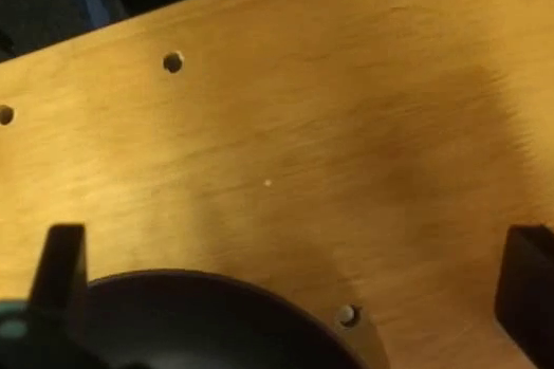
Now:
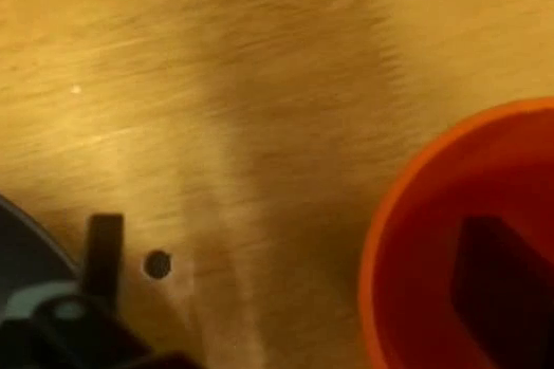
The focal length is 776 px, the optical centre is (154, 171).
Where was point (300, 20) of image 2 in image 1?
[445, 119]
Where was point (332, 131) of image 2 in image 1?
[478, 205]
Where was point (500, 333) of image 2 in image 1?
on the gripper
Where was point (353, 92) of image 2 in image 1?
[492, 174]
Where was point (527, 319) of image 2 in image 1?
on the gripper
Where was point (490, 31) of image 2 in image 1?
out of view
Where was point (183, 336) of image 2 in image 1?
out of view
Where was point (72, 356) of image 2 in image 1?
on the gripper
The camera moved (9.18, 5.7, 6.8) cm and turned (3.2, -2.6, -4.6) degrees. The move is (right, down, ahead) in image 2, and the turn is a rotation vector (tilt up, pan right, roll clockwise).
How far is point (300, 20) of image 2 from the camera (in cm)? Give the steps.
Match in image 1: (445, 119)
Lens distortion: small
Without the rotation = (445, 119) rotated by (-3.2, 2.6, 4.6) degrees = (487, 187)
Parallax in x = 487 - 300 = 187 px
Pixels from centre = 487 - 154 = 333 px
Depth = (focal length * move right - pixels from centre * move ahead) / parallax = (776 * 9.18 - 333 * 6.8) / 187 = (7123.68 - 2264.4) / 187 = 4859.28 / 187 = 26.0 cm
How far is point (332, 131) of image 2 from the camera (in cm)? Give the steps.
Match in image 1: (478, 205)
Lens distortion: small
Without the rotation = (478, 205) rotated by (-3.2, 2.6, 4.6) degrees = (516, 278)
Parallax in x = 516 - 332 = 184 px
Pixels from centre = 516 - 154 = 362 px
Depth = (focal length * move right - pixels from centre * move ahead) / parallax = (776 * 9.18 - 362 * 6.8) / 184 = (7123.68 - 2461.6) / 184 = 4662.08 / 184 = 25.3 cm
